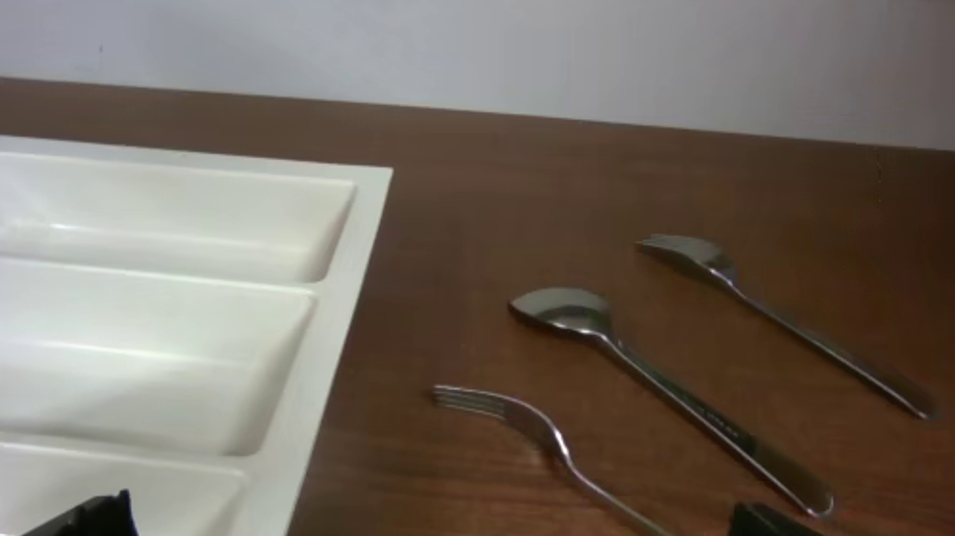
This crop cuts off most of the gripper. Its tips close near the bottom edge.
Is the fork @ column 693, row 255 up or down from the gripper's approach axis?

down

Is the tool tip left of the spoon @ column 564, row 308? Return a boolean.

true

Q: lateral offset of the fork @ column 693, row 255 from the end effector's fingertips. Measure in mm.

right by 172 millimeters

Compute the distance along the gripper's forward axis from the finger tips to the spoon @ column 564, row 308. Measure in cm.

25.0 centimeters

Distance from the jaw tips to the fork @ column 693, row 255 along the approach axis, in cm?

30.5 centimeters

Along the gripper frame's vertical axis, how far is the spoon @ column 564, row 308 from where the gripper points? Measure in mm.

down by 79 millimeters

